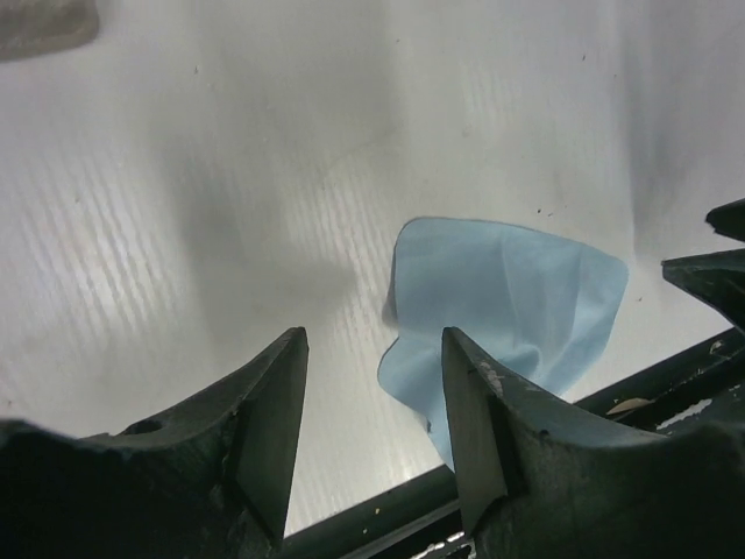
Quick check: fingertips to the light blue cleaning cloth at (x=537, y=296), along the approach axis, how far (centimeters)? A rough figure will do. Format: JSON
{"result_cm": 5}

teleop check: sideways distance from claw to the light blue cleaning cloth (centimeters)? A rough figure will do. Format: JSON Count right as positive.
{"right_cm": 8}

